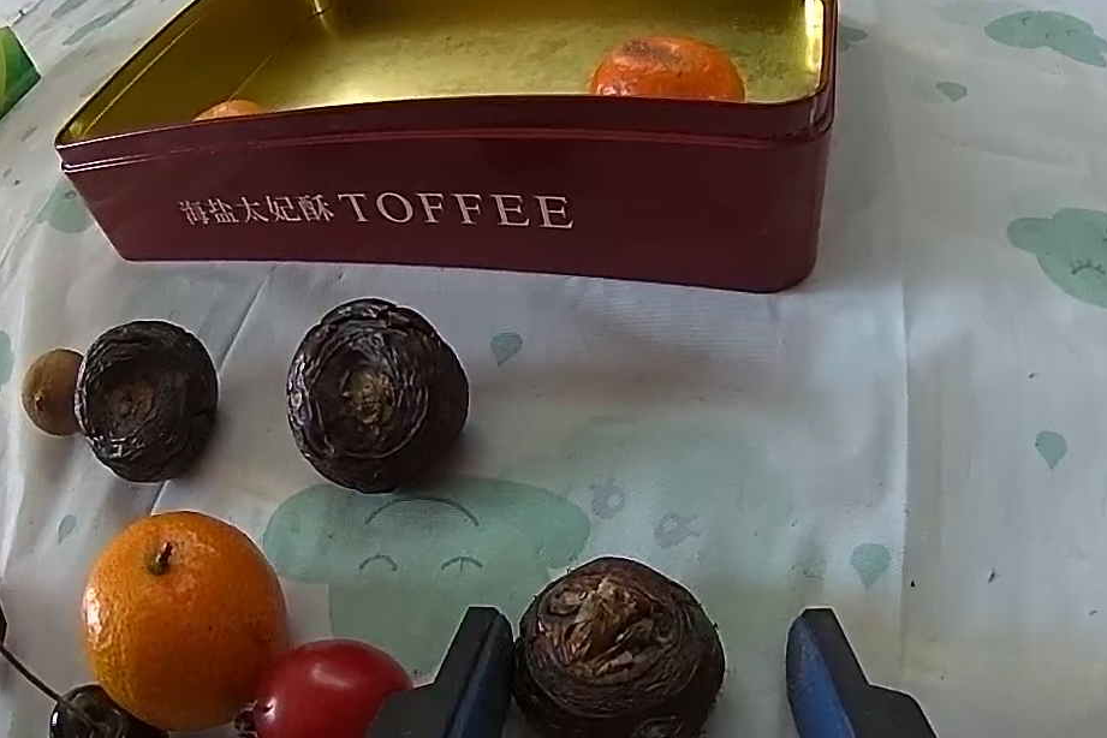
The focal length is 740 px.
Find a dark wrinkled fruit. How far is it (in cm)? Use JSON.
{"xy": [619, 664], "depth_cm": 10.8}
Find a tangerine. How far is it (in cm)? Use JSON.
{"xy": [671, 69], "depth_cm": 17.2}
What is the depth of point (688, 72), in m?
0.172
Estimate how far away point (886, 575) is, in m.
0.132
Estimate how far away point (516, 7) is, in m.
0.264
